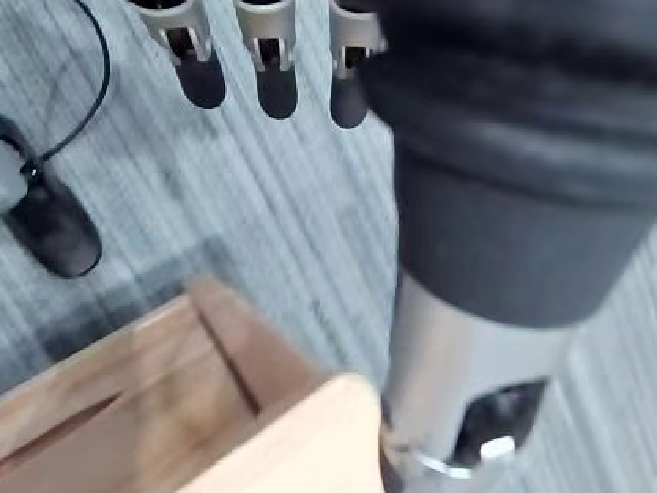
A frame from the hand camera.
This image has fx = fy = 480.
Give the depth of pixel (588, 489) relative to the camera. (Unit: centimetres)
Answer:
87.8
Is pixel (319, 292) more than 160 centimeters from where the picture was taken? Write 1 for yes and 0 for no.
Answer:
0
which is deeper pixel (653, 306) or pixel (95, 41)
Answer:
pixel (653, 306)
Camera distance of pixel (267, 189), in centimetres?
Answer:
61.6
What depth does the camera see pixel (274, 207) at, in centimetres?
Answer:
62.1
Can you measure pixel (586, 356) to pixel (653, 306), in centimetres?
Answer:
18.0
